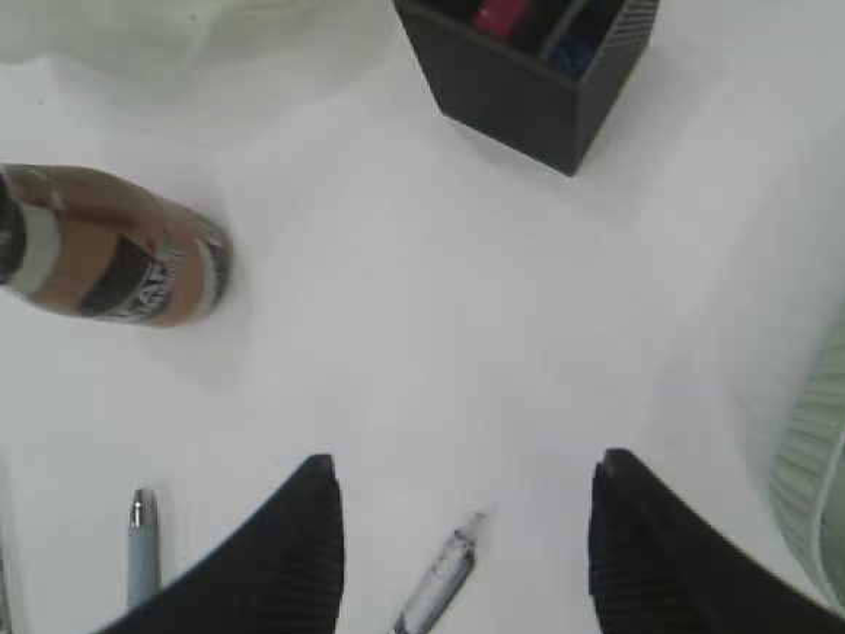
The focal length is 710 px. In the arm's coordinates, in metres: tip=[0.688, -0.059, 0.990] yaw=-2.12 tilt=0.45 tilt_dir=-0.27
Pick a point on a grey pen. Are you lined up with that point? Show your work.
Grey pen: at (424, 604)
Spot straight below the gripper: (512, 382)
Error right in the picture ~ -0.038 m
Error up in the picture ~ -0.096 m
Picture right, in the arm's axes = (cos(yaw), sin(yaw)) = (cos(-2.12), sin(-2.12)) = (-0.522, -0.853)
Picture up, in the arm's axes = (-sin(yaw), cos(yaw)) = (0.853, -0.522)
Move = error right * picture right + error up * picture up = -0.038 * (-0.522, -0.853) + (-0.096) * (0.853, -0.522) = (-0.062, 0.083) m
Goal = tip + move = (0.688, -0.059) + (-0.062, 0.083) = (0.626, 0.024) m
Length of the move = sqrt((-0.062)**2 + 0.083**2) = 0.104 m
Lined up (within 0.02 m)? 0.104 >= 0.02, so no
